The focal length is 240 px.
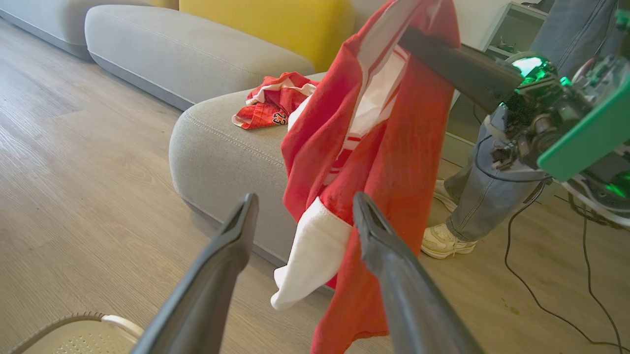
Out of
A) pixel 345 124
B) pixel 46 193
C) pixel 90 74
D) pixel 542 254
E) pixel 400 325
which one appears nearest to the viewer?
pixel 400 325

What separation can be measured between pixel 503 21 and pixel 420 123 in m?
1.675

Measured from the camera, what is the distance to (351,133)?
18.0 centimetres

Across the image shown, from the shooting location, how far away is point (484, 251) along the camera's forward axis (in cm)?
93.1

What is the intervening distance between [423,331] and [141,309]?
0.648 m

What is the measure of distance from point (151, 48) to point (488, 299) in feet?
5.264

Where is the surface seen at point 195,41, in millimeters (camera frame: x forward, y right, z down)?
(986, -486, -533)

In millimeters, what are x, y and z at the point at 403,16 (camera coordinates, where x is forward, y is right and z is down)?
(141, 54, -91)

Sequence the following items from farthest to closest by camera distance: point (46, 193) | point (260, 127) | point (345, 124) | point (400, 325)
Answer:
1. point (46, 193)
2. point (260, 127)
3. point (345, 124)
4. point (400, 325)

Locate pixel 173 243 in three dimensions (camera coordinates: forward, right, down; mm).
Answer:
(637, -371, 199)

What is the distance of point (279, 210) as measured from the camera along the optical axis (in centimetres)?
48.3

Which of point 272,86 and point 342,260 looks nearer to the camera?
point 342,260

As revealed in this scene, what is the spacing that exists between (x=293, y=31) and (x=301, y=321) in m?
1.361

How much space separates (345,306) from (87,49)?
6.097 ft

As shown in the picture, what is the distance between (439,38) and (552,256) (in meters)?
1.389

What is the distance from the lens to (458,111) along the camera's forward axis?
4.722 feet

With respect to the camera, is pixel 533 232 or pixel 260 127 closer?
pixel 260 127

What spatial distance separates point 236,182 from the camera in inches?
19.98

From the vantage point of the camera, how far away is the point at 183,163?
0.565m

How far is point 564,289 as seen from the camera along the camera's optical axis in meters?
0.867

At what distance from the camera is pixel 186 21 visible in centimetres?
118.6

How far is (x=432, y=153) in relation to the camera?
0.176 meters

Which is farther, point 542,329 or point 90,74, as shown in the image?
point 90,74
